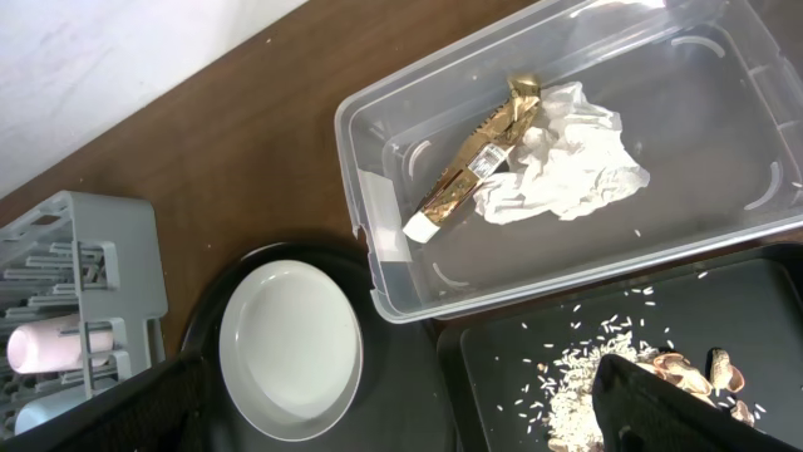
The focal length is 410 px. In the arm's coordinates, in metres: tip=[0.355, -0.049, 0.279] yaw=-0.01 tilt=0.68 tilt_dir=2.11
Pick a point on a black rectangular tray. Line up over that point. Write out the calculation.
Black rectangular tray: pixel (729, 309)
Spot straight below the gripper: (527, 309)
Offset right in the picture ≈ 0.144 m
Offset up in the picture ≈ 0.003 m
Picture right, in the arm's axes = (cos(yaw), sin(yaw)) = (cos(-0.01), sin(-0.01)) = (1.000, -0.010)
Picture up, in the arm's axes = (-sin(yaw), cos(yaw)) = (0.010, 1.000)
Move = offset right × picture right + offset up × picture up = 0.144 × (1.000, -0.010) + 0.003 × (0.010, 1.000) = (0.144, 0.002) m
Target = tip + move = (0.355, -0.049) + (0.144, 0.002) = (0.499, -0.047) m
Distance to move = √(0.144² + 0.002²) = 0.144 m
Lined up before the move (within 0.02 m)? 0.144 ≥ 0.02, so no
